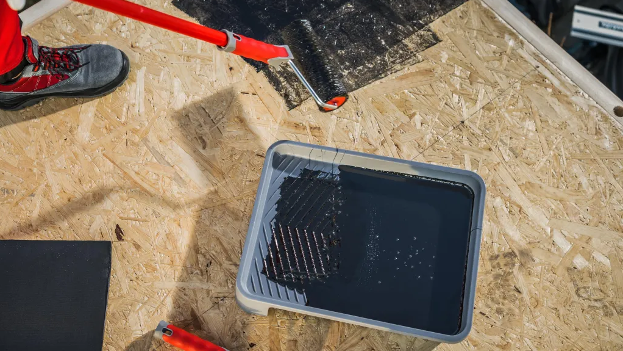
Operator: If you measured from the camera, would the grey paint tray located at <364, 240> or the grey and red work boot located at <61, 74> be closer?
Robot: The grey paint tray
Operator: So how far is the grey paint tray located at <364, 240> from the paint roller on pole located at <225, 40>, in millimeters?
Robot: About 418 mm
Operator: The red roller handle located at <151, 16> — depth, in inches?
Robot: About 42.4 in
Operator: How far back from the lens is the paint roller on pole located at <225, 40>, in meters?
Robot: About 1.139 m
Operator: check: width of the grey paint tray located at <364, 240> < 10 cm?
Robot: No
